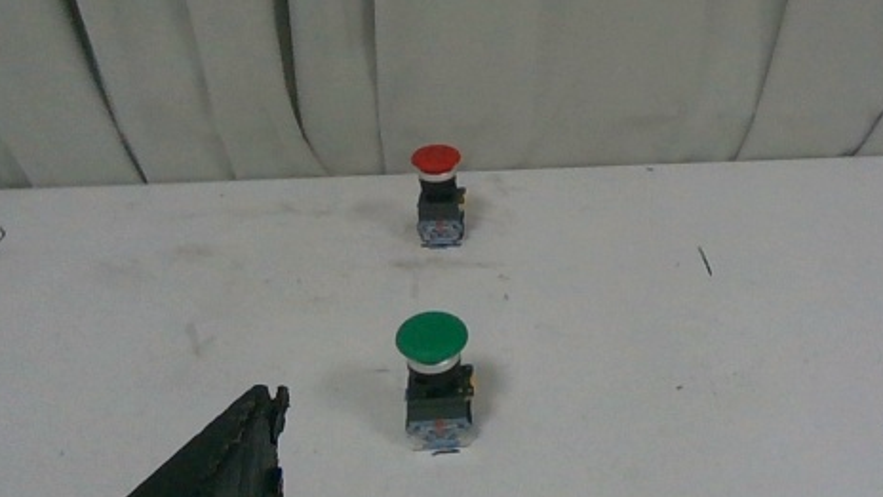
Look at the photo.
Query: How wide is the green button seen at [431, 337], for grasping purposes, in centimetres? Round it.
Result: It measures about 4 centimetres.
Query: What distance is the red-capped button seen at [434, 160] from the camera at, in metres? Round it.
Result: It's roughly 0.57 metres from the lens.
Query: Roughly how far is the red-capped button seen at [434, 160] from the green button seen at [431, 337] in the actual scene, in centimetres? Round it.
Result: 20 centimetres or so.
